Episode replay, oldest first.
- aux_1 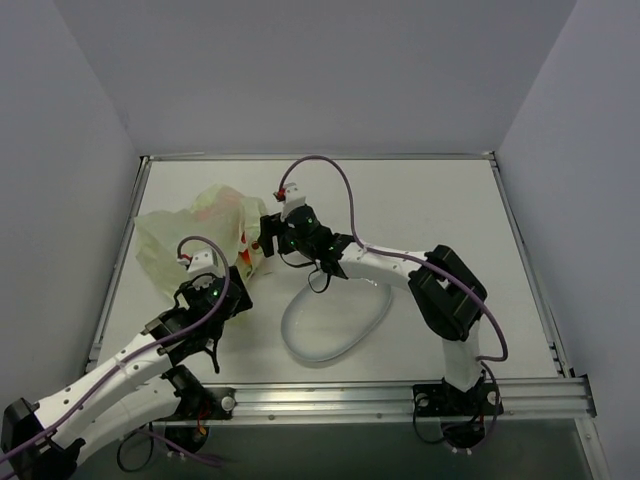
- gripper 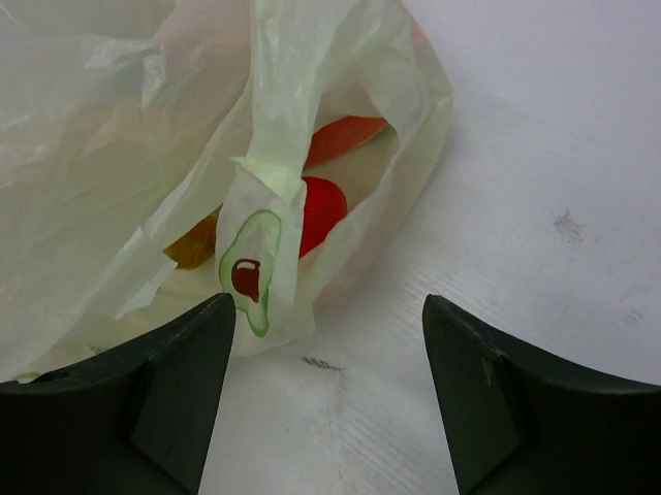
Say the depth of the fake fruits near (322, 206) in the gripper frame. 22.8 centimeters
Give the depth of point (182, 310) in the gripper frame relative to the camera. 28.8 centimeters
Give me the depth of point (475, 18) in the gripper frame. 28.3 centimeters
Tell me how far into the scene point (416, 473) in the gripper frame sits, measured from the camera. 22.4 centimeters
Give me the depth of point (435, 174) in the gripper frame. 26.6 centimeters
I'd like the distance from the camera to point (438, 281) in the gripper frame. 24.8 centimeters
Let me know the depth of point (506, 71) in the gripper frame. 26.8 centimeters
